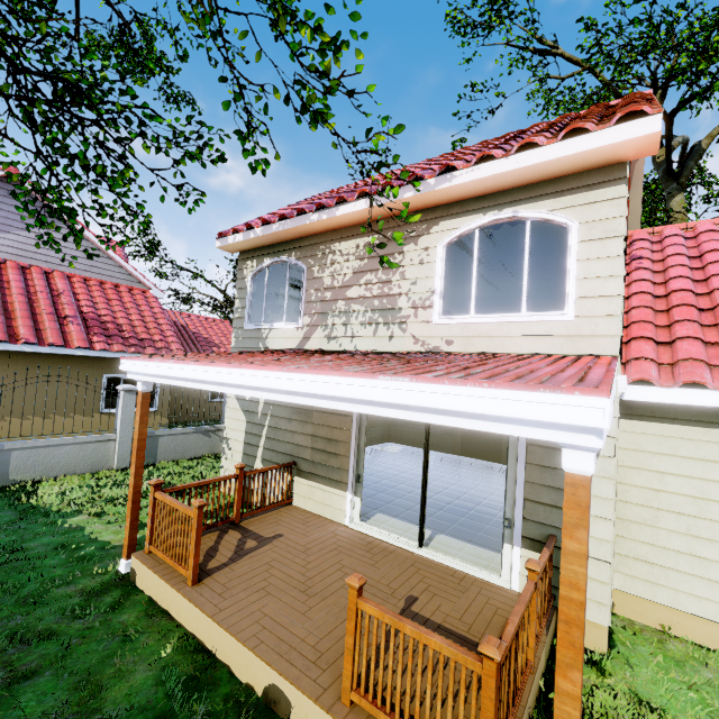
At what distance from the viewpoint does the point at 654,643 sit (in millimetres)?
4539

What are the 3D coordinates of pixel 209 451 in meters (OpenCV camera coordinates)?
(-5.16, 3.15, 12.38)

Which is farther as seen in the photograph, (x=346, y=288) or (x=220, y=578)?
(x=346, y=288)

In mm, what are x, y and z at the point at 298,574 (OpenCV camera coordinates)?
(-838, 2945, 4922)

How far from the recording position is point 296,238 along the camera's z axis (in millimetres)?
8016

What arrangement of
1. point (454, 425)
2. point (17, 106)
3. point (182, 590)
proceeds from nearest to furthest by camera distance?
point (454, 425), point (182, 590), point (17, 106)

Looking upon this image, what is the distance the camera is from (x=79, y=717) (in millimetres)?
3137

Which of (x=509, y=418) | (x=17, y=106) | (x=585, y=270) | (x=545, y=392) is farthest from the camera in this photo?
(x=17, y=106)

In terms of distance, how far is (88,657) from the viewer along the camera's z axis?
3.76 metres

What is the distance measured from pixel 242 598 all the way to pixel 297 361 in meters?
2.95

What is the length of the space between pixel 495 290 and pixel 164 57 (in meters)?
13.3

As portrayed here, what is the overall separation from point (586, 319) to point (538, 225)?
1.53 metres

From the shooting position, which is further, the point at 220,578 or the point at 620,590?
the point at 620,590

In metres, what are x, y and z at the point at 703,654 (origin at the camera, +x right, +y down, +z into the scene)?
(4.26, 3.65, 4.45)

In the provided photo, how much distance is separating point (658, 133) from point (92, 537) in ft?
32.8

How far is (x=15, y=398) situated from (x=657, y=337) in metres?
16.2

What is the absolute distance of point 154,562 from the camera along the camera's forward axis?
4.98 meters

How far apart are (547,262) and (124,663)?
6903 mm

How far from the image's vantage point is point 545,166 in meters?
4.77

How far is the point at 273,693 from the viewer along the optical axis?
3.34m

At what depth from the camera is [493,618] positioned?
429 cm

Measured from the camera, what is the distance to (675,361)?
4762mm

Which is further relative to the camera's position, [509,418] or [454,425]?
[454,425]
